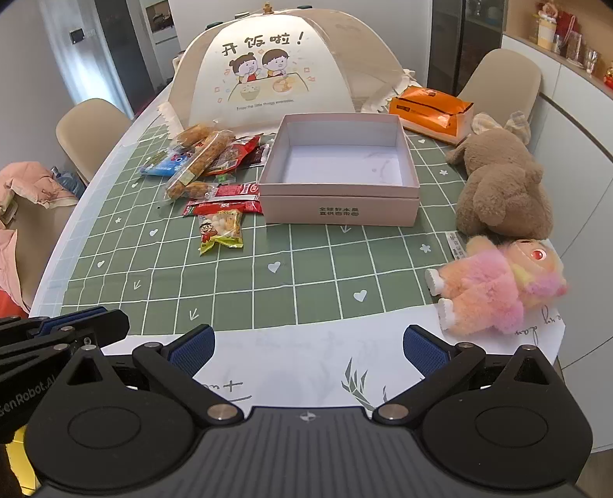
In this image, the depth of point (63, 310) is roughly 0.338m.
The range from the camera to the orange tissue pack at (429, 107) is 0.471m.
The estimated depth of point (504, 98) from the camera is 0.903m.
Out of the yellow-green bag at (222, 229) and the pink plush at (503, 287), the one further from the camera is the yellow-green bag.
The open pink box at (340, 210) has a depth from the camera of 0.371m.
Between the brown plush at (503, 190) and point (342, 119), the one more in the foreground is the brown plush at (503, 190).
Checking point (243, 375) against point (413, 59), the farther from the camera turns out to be point (413, 59).
